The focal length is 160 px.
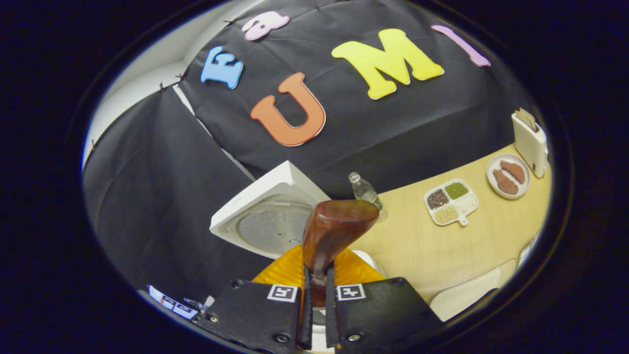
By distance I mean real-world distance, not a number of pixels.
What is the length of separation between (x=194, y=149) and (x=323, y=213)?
0.82 meters

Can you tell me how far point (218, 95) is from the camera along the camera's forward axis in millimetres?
578

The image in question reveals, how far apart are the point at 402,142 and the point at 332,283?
23.91 inches

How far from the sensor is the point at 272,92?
1.819 feet

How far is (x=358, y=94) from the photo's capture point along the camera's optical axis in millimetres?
490

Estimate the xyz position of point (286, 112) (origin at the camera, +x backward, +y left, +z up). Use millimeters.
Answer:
(-599, 123, 322)

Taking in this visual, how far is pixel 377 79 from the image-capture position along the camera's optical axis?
0.43 m

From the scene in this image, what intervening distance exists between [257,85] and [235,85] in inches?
5.40

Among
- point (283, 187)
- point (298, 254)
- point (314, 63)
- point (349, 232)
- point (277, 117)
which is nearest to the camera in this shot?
point (349, 232)

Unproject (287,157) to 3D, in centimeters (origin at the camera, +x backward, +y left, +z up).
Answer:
(-71.0, 13.0, 12.0)

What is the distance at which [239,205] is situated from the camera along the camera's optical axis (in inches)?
7.88

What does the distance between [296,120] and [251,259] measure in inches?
40.10

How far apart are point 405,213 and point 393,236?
0.10 m

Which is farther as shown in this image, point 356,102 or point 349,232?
point 356,102

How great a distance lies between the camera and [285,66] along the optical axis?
1.568 feet

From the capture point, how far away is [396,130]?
1.688ft

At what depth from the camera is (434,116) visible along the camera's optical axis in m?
0.42

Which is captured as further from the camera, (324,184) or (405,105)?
(324,184)

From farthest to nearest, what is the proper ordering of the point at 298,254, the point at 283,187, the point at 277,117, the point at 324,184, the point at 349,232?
the point at 324,184 > the point at 277,117 > the point at 283,187 > the point at 298,254 > the point at 349,232

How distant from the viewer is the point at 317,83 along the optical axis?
0.51 m

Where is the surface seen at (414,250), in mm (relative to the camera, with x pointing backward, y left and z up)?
(-338, -274, -221)

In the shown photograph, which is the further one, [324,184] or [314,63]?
[324,184]

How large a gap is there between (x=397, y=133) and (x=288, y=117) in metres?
0.45
